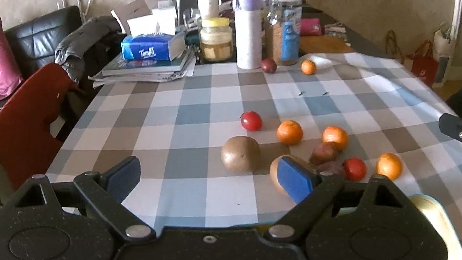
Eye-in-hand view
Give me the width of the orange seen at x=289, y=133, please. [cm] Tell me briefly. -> Around 4.3 centimetres, I'd say.
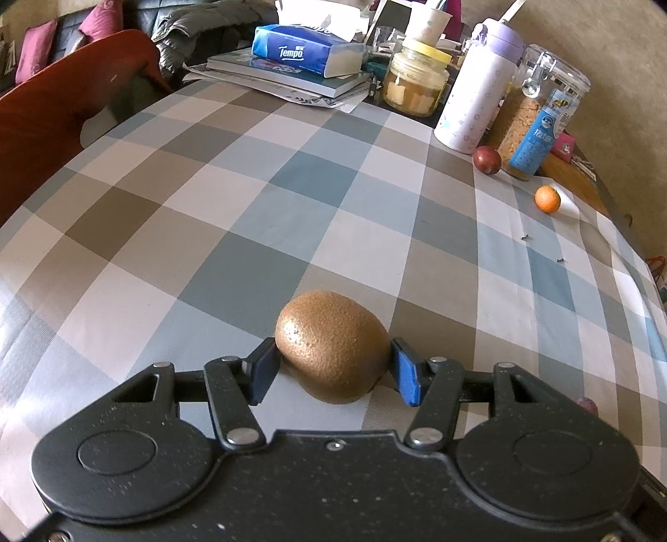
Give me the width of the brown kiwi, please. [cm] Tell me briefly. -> Around 4.4 centimetres, I'd say.
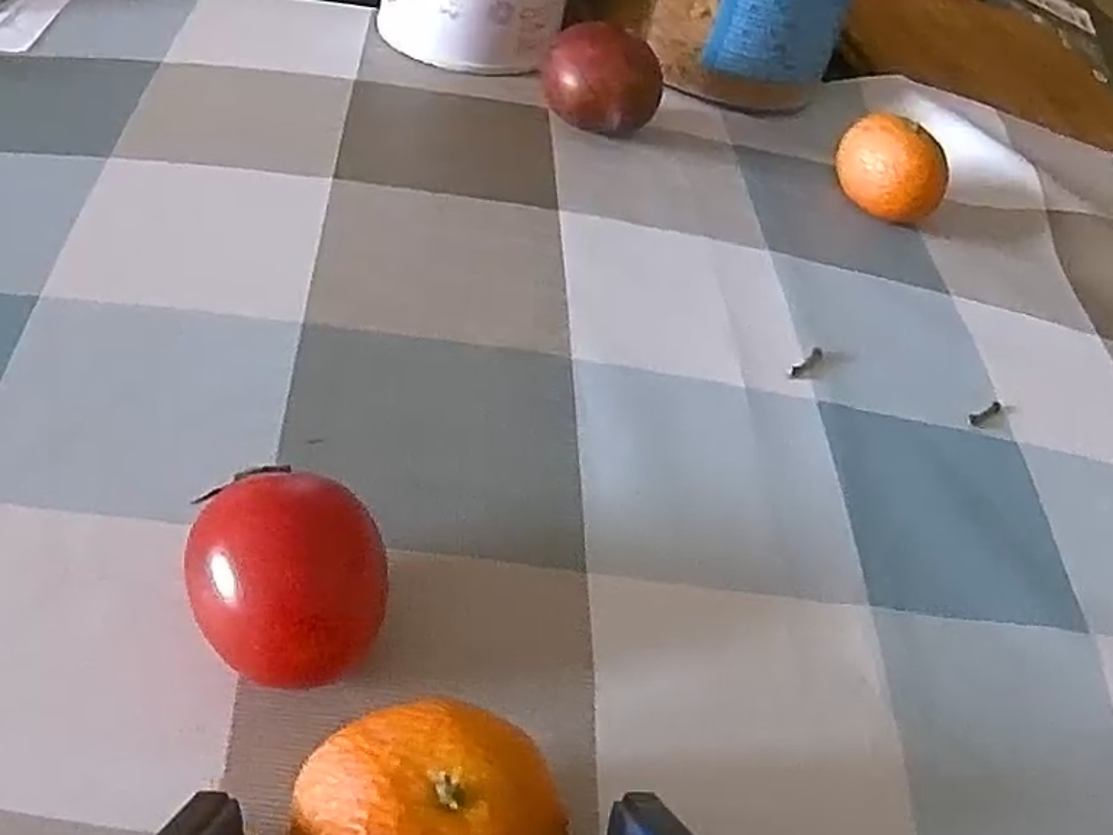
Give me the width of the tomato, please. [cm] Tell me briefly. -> Around 3.4 centimetres, I'd say.
